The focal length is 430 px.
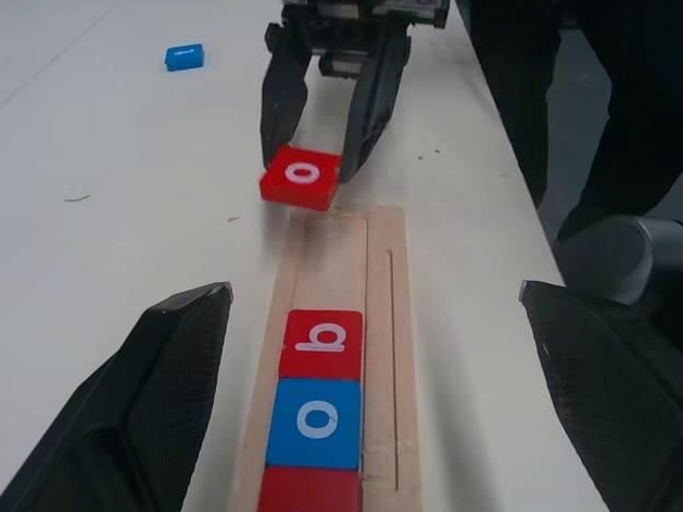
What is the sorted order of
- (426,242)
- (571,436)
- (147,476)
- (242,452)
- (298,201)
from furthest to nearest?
(426,242)
(298,201)
(242,452)
(571,436)
(147,476)

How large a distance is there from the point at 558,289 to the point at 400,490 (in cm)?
8.6

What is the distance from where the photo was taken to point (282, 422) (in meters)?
0.148

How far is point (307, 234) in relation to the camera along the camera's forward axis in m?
0.219

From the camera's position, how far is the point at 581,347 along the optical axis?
80 millimetres

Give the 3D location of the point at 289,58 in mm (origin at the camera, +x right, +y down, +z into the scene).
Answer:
(-25, -96, 207)

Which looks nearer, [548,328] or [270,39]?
[548,328]

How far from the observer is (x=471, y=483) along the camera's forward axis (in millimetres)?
140

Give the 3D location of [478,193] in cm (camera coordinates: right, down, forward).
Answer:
(7.5, -3.4, 23.5)

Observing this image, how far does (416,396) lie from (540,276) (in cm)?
8.5

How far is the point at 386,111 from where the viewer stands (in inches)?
7.89

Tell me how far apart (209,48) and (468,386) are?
38.4 cm

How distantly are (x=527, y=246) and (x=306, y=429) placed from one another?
5.33 inches

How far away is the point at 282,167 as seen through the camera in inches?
7.37

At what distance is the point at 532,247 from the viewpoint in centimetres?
20.7

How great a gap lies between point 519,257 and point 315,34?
14.8cm

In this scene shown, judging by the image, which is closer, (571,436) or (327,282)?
(571,436)

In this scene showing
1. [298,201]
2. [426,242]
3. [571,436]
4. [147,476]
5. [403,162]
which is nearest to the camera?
[147,476]

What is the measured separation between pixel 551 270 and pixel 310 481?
139 mm

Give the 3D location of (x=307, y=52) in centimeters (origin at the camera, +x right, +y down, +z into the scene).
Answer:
(-1.7, -10.5, 22.0)

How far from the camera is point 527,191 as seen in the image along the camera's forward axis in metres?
0.234

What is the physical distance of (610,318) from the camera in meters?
0.074

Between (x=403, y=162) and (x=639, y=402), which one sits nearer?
(x=639, y=402)
